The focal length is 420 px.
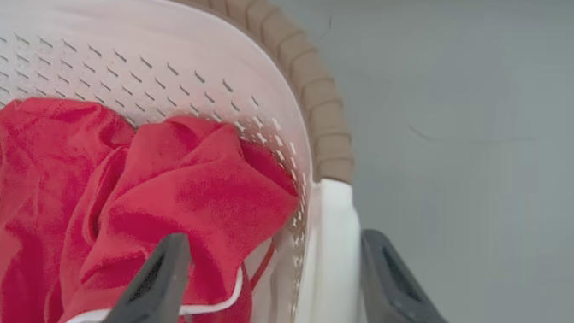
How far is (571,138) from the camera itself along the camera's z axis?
0.836 ft

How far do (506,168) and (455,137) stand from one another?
0.115 feet

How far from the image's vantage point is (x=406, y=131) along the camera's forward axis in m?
0.27

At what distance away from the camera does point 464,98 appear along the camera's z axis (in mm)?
264

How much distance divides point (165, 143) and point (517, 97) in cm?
20.8

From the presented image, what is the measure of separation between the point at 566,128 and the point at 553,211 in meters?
0.05

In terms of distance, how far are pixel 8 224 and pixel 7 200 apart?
0.043 ft

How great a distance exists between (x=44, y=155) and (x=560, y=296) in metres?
0.29

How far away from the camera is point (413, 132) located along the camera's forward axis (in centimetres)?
26.7

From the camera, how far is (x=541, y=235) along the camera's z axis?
25.1 cm

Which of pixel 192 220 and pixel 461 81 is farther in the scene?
pixel 461 81

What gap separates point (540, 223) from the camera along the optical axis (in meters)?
0.25

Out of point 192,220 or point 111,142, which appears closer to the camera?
point 192,220

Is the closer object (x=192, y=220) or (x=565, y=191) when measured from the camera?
(x=192, y=220)

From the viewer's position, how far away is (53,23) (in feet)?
0.59

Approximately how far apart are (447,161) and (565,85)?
0.259 feet

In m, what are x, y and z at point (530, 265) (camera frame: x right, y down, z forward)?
(0.140, 0.060, 0.247)

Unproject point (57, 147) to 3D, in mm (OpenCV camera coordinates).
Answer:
(-120, -7, 215)

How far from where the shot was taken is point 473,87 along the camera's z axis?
26.3 centimetres

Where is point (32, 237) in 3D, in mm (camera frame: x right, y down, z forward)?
(-133, 40, 211)

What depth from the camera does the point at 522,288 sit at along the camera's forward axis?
0.24 m
